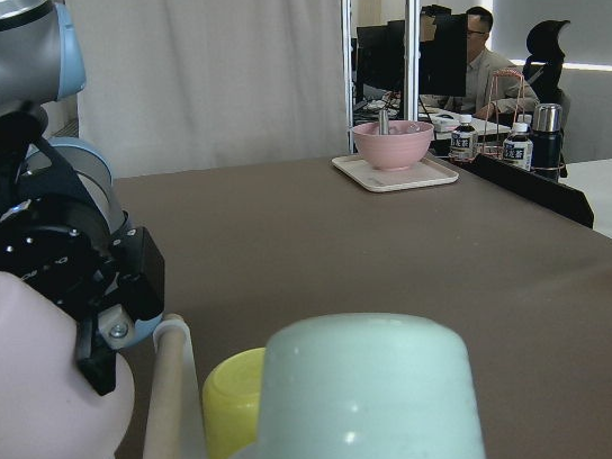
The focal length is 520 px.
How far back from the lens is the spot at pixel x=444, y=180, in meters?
about 1.129 meters
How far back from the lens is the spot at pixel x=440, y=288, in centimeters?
about 68.9 centimeters
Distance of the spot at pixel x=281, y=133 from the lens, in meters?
about 1.987 meters
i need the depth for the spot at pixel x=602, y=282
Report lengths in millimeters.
about 671 millimeters
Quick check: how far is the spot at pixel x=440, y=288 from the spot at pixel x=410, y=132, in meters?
about 0.709 meters
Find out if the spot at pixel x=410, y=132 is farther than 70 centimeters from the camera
yes
